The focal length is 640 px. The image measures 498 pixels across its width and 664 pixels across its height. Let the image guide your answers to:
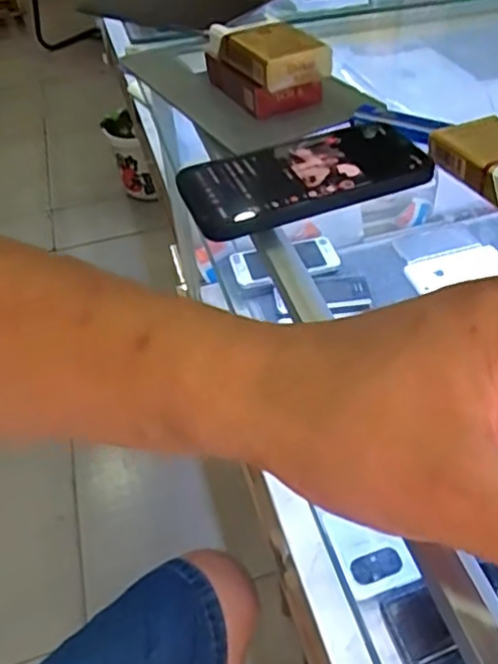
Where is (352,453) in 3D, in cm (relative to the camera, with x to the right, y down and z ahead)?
(2.9, 3.3, 17.8)

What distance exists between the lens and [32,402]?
25.7 cm

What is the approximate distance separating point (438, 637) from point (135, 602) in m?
0.297

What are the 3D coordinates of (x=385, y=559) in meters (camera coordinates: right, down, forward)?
(0.104, 0.170, 0.489)

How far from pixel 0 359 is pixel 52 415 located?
0.094ft

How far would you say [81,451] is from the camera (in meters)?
1.365

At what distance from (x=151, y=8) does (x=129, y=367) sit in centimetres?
71.9

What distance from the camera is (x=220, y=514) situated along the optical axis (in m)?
1.282

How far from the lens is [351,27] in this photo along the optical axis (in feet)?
2.109

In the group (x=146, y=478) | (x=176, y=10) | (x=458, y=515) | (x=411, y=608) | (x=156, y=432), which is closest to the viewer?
(x=458, y=515)

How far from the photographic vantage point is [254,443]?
0.197 m

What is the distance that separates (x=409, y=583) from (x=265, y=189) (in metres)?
0.308

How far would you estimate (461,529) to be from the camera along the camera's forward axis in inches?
6.54

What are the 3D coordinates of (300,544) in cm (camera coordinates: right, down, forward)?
(4.3, 17.0, 53.2)

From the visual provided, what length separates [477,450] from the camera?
0.545 ft

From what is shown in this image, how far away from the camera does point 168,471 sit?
131.5cm

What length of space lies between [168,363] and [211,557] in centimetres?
49.3

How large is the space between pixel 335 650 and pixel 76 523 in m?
0.942

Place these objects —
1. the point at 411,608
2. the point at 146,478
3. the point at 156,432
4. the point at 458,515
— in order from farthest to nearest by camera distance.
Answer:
the point at 146,478
the point at 411,608
the point at 156,432
the point at 458,515

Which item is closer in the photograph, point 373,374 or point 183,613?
point 373,374

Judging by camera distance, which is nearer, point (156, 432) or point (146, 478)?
point (156, 432)

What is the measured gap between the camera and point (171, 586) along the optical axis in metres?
0.627

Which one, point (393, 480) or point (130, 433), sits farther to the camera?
point (130, 433)
